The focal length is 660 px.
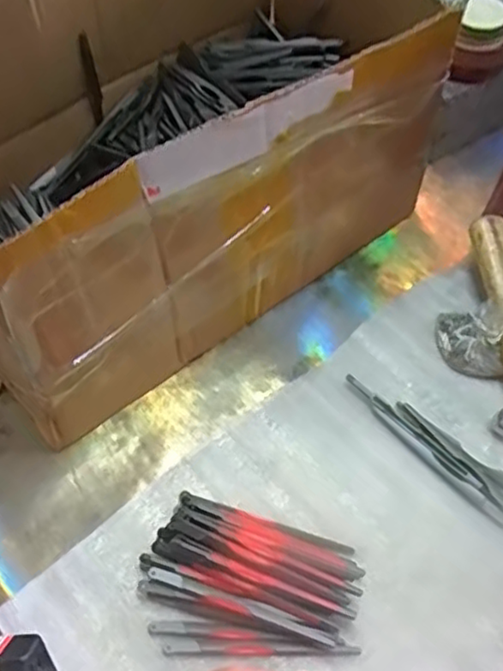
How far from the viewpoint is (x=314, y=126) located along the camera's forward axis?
37.9 centimetres

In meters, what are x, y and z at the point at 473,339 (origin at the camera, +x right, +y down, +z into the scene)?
(0.140, 0.005, 0.433)

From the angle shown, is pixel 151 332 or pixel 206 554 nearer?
pixel 206 554

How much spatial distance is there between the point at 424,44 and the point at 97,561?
0.336 metres

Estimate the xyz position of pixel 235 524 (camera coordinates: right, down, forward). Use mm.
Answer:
(-9, 105, 353)

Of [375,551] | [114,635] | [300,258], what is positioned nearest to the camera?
[114,635]

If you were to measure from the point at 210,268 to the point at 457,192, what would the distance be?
0.247 meters

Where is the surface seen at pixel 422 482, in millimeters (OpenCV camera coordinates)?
(100, 88, 387)

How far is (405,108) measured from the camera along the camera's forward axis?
1.389 feet

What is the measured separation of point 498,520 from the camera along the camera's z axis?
37.6 centimetres

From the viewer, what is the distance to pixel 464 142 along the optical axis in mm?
564

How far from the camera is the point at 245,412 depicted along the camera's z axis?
1.352 feet

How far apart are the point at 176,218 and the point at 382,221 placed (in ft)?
0.645

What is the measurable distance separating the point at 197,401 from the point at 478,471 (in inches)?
6.89

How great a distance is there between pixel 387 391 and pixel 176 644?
0.666ft

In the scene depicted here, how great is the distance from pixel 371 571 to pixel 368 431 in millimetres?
86

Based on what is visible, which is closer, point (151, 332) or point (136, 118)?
point (151, 332)

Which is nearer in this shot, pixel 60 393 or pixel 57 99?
pixel 60 393

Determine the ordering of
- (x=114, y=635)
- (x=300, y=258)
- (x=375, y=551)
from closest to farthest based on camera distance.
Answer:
1. (x=114, y=635)
2. (x=375, y=551)
3. (x=300, y=258)

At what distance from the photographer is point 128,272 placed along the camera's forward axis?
346 mm

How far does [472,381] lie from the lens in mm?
435

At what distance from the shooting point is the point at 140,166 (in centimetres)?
32.4

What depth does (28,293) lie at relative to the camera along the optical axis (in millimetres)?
305
